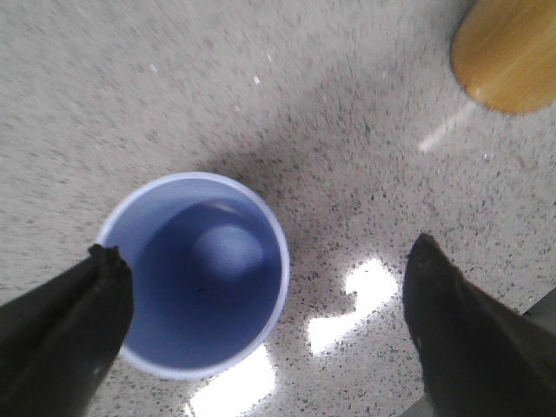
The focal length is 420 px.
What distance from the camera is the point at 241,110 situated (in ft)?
0.932

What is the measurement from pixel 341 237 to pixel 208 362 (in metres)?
0.130

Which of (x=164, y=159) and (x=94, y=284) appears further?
(x=164, y=159)

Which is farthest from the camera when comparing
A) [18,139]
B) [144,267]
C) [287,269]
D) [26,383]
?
[18,139]

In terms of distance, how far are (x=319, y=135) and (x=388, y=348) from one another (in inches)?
5.47

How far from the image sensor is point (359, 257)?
267 mm

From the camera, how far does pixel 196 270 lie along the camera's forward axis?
0.266 m

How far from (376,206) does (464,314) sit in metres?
0.193

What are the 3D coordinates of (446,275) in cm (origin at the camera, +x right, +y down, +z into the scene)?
(3.5, 1.8, 8.8)

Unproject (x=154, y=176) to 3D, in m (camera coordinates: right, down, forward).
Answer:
(-0.081, -0.008, 0.278)

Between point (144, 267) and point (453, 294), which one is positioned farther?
point (144, 267)

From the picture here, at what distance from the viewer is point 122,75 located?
0.290 metres

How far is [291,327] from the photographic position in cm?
26.1

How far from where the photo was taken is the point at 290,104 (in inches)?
11.20

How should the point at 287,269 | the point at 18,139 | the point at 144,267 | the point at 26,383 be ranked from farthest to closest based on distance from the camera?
the point at 18,139
the point at 144,267
the point at 287,269
the point at 26,383

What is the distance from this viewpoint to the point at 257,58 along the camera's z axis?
0.953ft

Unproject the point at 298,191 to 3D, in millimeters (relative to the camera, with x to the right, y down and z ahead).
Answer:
(13, 2, 275)

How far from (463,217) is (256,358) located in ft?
0.509

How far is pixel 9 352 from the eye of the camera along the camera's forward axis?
0.207 feet

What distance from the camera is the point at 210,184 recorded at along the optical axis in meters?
0.180

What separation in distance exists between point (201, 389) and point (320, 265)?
103mm

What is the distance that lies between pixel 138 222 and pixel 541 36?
8.13 inches

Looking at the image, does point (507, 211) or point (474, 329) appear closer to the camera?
point (474, 329)
